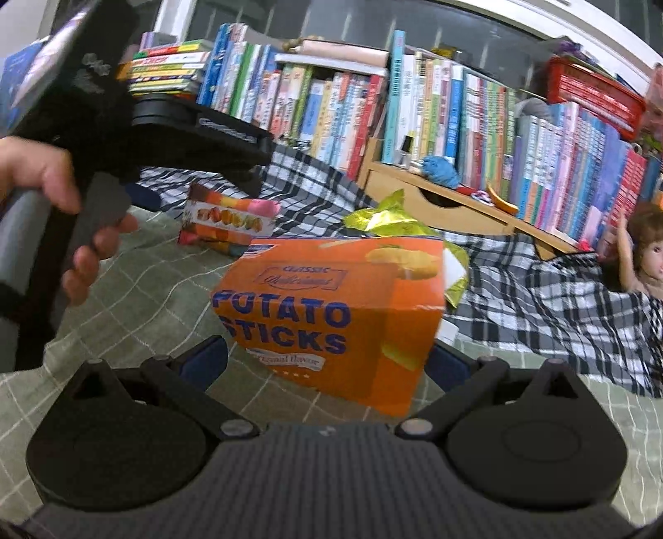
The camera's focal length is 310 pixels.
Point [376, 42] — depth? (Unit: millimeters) 630 mm
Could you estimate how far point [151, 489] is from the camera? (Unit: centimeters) 3.4 cm
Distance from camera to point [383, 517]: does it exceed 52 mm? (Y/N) N
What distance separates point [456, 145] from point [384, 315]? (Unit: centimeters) 45.3 cm
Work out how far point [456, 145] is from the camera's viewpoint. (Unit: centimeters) 46.7 cm
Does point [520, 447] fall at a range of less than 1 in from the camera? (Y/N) N
